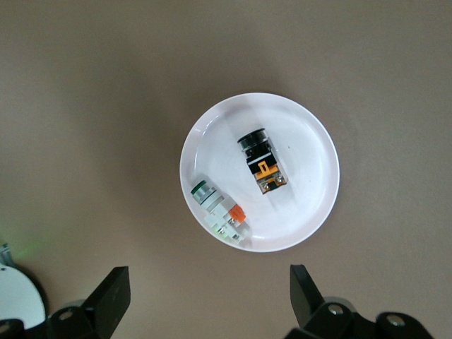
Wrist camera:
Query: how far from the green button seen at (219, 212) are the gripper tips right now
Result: 15.0 centimetres.
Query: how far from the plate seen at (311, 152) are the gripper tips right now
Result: 19.3 centimetres.
